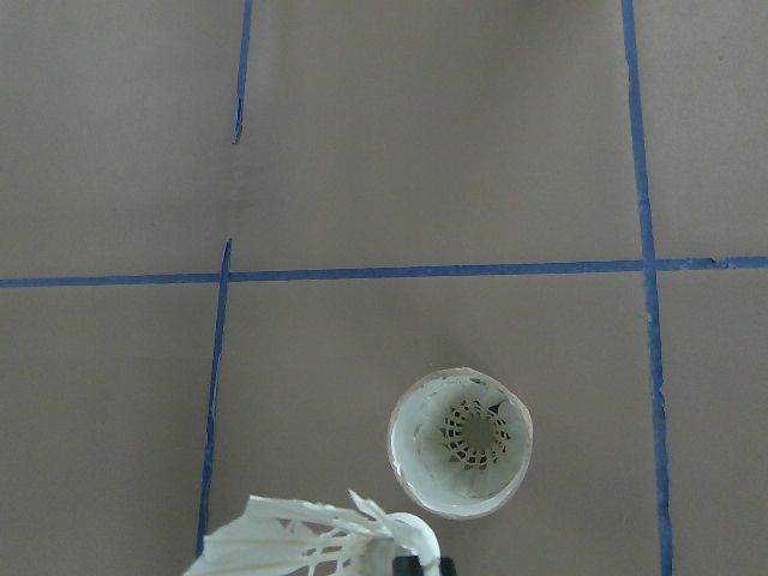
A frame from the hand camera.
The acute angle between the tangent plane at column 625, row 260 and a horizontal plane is 0°.
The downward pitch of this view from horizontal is 71°.
